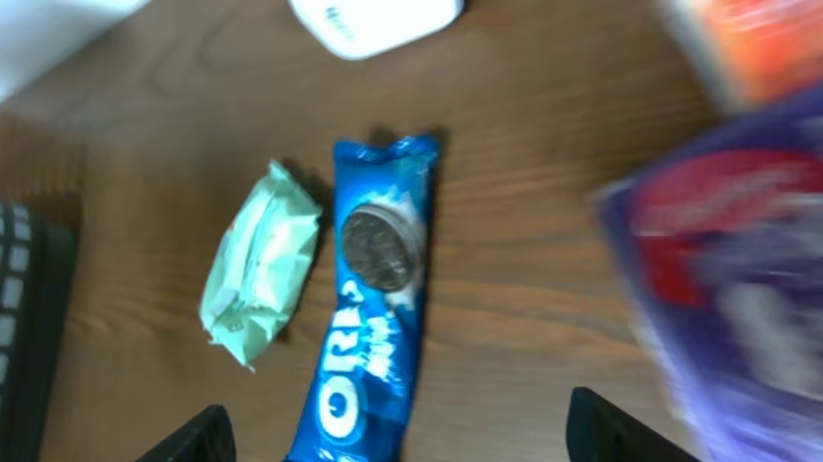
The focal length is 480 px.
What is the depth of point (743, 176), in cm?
13.9
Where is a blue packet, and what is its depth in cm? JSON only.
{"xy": [340, 459], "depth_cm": 23.7}
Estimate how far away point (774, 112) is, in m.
0.139
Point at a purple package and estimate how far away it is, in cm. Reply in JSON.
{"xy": [735, 222], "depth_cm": 13.8}
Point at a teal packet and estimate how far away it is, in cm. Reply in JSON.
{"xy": [268, 242], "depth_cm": 28.2}
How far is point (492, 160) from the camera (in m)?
0.249
